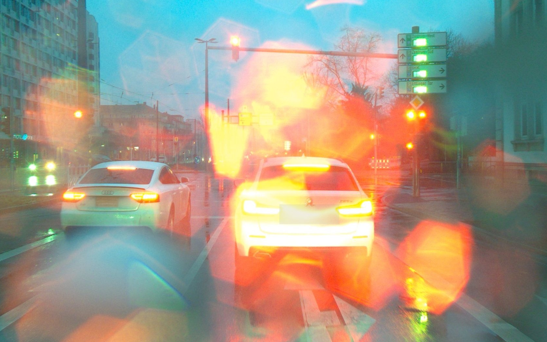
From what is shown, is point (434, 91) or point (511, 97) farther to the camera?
point (511, 97)

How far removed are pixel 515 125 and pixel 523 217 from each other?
1229cm

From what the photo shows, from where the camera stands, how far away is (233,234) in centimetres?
623

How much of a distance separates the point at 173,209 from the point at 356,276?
402cm

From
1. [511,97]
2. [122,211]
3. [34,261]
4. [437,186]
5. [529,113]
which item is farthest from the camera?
[511,97]

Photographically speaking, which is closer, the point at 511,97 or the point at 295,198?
the point at 295,198

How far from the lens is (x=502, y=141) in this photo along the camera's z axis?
21.5 m

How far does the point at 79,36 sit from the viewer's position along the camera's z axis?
21.5 meters

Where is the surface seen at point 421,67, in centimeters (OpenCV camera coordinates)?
(556, -370, 1958)

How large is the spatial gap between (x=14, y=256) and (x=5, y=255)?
0.13m

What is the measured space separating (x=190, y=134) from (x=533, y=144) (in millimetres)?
37687

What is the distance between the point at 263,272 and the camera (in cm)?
613

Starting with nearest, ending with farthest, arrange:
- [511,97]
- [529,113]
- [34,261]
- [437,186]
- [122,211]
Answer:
[437,186] → [34,261] → [122,211] → [529,113] → [511,97]

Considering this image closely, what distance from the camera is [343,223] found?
6220 mm

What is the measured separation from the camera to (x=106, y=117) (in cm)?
851

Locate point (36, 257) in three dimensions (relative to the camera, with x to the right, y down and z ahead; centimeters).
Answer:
(-360, 125, 806)

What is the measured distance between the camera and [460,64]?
63.0ft

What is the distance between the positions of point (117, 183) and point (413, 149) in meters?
4.82

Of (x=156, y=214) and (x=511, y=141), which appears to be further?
(x=511, y=141)

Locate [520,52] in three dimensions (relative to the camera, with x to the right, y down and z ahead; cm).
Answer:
(944, -429, 1978)

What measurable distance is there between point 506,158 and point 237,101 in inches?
2114

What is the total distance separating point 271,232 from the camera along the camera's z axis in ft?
20.2

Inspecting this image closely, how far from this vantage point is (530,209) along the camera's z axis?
963cm
